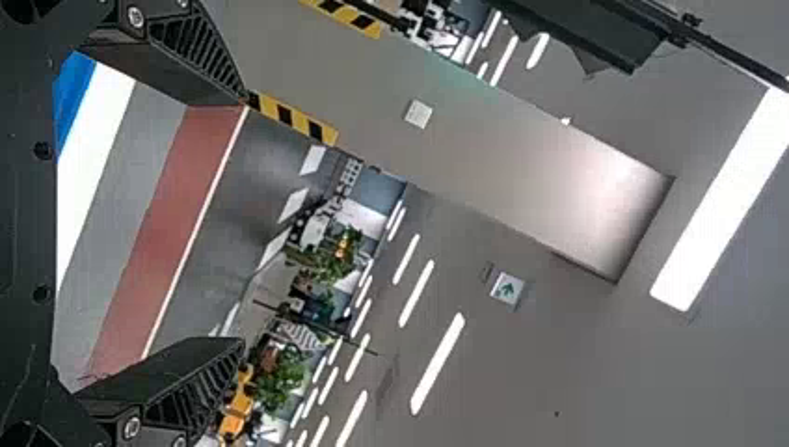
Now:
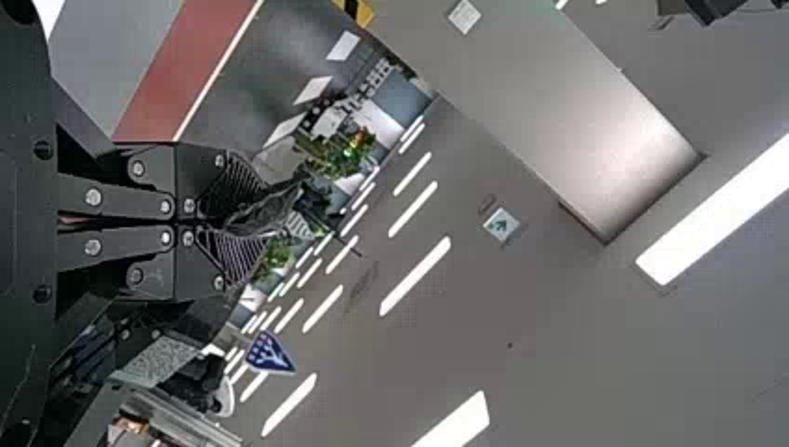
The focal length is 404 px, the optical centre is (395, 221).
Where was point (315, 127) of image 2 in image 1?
[302, 238]
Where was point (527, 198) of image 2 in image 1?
[524, 255]
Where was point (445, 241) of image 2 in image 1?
[458, 317]
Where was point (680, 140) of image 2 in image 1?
[647, 170]
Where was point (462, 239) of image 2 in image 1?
[474, 312]
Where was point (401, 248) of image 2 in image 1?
[415, 336]
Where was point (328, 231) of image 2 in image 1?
[337, 337]
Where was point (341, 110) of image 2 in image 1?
[323, 216]
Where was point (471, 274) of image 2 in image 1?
[493, 346]
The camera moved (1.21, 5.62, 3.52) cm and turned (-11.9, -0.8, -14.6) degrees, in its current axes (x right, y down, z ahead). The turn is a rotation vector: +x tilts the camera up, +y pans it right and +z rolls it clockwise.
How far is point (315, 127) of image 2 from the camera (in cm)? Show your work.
Match in image 1: (302, 238)
Lens distortion: small
With the camera's turn undone = (302, 238) rotated by (11.9, 0.8, 14.6) degrees = (316, 131)
Shift in y = 131 - 127 = 4 px, too small to triangulate
Depth by eye: about 739.5 cm
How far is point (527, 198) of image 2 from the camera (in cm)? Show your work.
Match in image 1: (524, 255)
Lens distortion: small
With the camera's turn undone = (524, 255) rotated by (11.9, 0.8, 14.6) degrees = (528, 204)
Shift in y = 204 - 198 = 6 px, too small to triangulate
Depth by eye: about 359.5 cm
